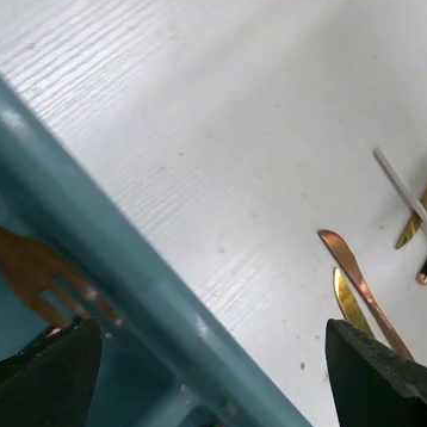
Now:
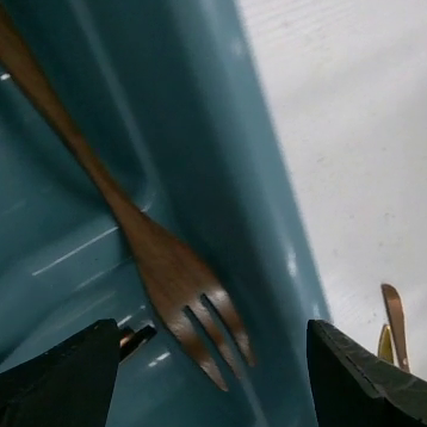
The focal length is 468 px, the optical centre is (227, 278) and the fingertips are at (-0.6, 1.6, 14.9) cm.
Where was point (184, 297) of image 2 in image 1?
[40, 282]
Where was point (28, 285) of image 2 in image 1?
out of view
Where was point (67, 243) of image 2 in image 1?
out of view
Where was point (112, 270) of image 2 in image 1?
out of view
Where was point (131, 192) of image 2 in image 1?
out of view
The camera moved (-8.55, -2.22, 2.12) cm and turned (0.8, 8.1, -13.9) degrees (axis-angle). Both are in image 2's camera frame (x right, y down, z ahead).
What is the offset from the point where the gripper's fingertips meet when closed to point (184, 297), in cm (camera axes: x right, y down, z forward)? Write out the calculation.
In image 1: (40, 282)
Lens distortion: small
Without the rotation = (40, 282) rotated by (-0.8, -8.1, 13.9) degrees = (-37, 232)
Shift in x = -37 - 184 = -221 px
Pixels from centre = -37 - 227 = -264 px
Depth = (focal length × move right - pixels from centre × move ahead) / shift = (468 × (-8.55) - (-264) × 2.12) / (-221) = (-4001.4 - (-559.68)) / (-221) = -3441.72 / (-221) = 15.6 cm
Right of the camera = (x - centre x) × depth / focal length = (184 - 227) × 15.6 / 468 = -1.4 cm
Down from the camera = (y - centre y) × depth / focal length = (297 - 278) × 15.6 / 468 = 0.6 cm
Offset = (right, down, depth) - fingertips = (-1.4, 0.6, 15.6) - (-0.6, 1.6, 14.9) = (-0.8, -1.0, 0.7) cm
Between the fingers? maybe
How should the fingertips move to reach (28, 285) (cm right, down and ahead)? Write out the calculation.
In image 1: out of view, so can't triangulate
Depth ≈ 14.8 cm
Right of the camera = (x - centre x) × depth / focal length = (28 - 227) × 14.8 / 468 = -6.3 cm
Down from the camera = (y - centre y) × depth / focal length = (285 - 278) × 14.8 / 468 = 0.2 cm
Offset = (right, down, depth) - fingertips = (-6.3, 0.2, 14.8) - (-0.6, 1.6, 14.9) = (-5.7, -1.4, -0.1) cm
Between the fingers? no
